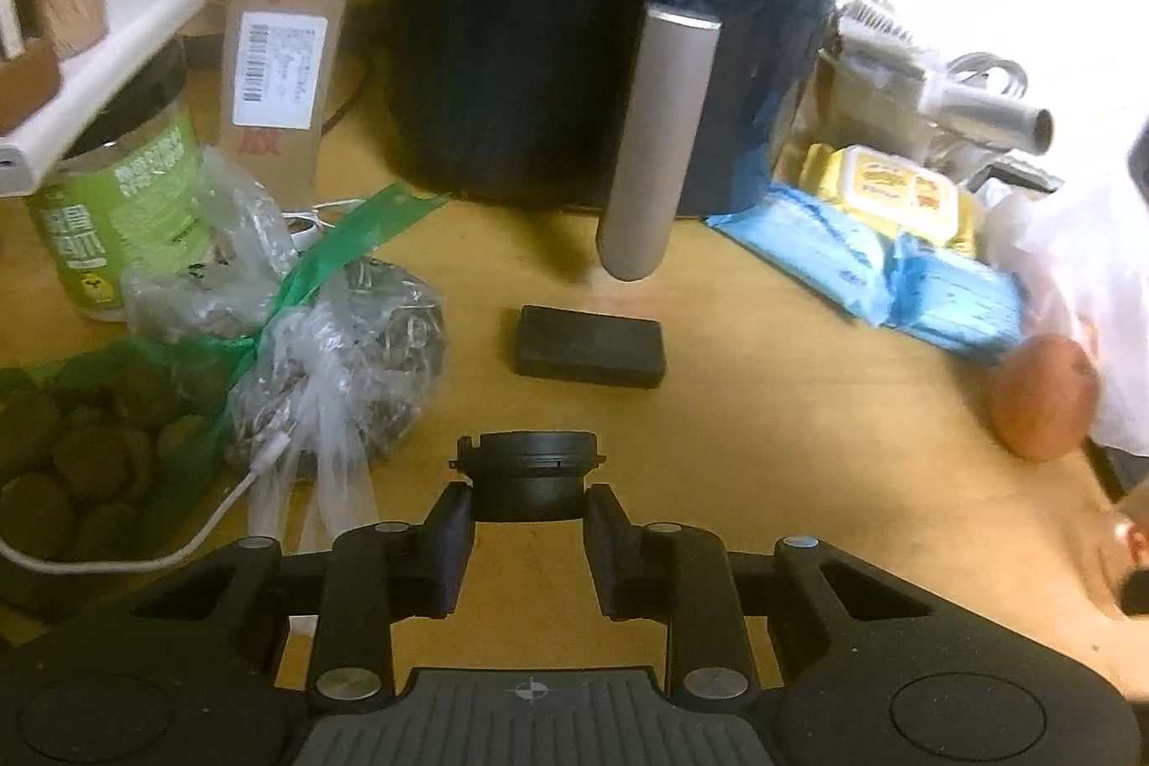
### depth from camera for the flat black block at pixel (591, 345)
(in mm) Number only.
285

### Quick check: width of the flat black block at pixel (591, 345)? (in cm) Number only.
3.5

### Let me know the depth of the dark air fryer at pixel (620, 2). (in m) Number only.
0.249

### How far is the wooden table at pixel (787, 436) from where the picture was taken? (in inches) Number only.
11.2

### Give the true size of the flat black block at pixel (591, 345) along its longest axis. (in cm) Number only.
7.3

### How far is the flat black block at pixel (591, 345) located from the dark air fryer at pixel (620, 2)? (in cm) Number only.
16.2

